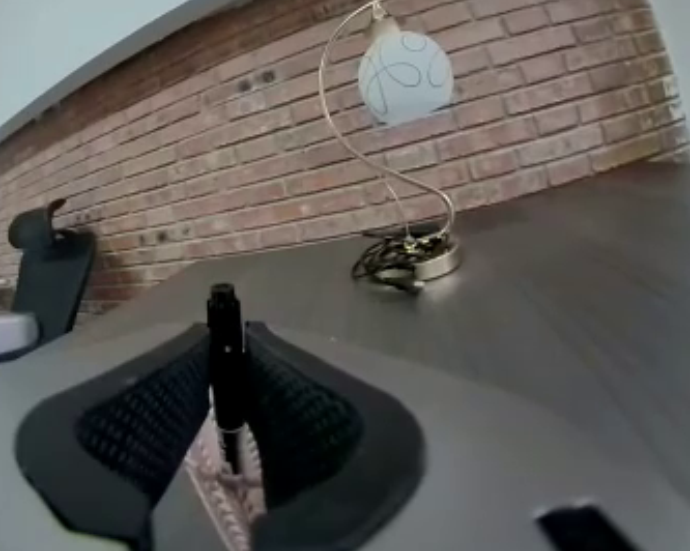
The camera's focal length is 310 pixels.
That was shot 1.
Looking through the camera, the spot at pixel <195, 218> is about 813 millimeters away.
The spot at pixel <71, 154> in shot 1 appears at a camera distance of 786 millimeters.
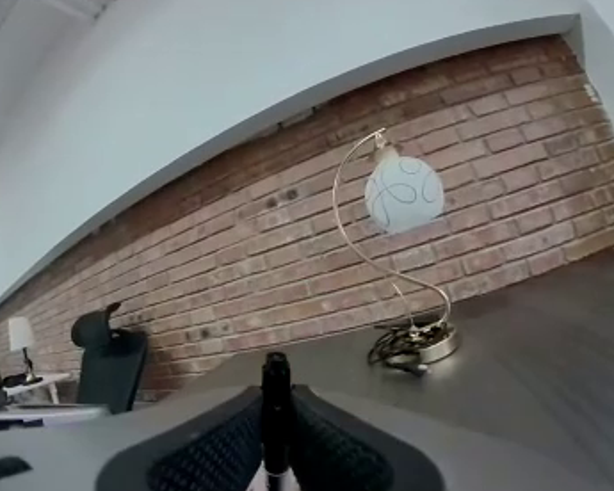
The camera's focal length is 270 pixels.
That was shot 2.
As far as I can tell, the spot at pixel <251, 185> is 872 millimeters from the camera.
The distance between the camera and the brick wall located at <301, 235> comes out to 814 millimeters.
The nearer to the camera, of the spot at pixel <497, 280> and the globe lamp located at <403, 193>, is the globe lamp located at <403, 193>.
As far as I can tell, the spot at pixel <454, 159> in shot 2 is 697 millimeters from the camera.
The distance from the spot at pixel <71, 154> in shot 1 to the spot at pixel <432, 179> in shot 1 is 1207 millimeters.
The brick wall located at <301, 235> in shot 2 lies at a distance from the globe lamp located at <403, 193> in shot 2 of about 447 millimeters.
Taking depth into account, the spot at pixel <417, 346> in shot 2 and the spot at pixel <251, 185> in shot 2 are 690 millimeters apart.
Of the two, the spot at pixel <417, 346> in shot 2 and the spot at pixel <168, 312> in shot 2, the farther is the spot at pixel <168, 312> in shot 2.
